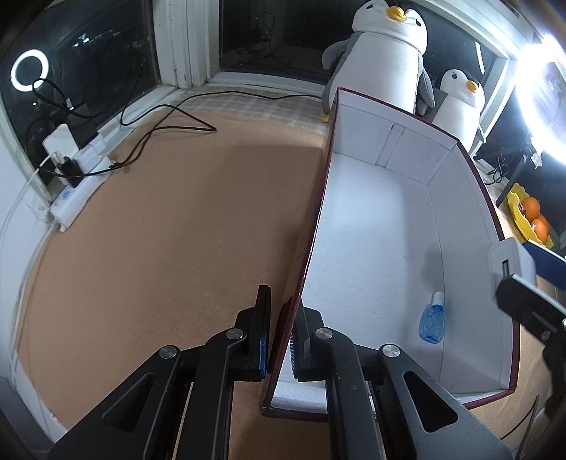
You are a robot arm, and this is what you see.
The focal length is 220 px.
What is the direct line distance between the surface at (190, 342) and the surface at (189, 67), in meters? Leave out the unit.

0.552

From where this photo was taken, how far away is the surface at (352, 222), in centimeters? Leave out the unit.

23.3

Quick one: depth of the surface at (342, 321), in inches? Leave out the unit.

6.9

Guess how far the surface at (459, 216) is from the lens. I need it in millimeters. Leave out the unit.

197

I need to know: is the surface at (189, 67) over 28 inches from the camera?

Nope

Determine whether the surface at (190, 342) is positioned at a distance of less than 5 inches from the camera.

Nope

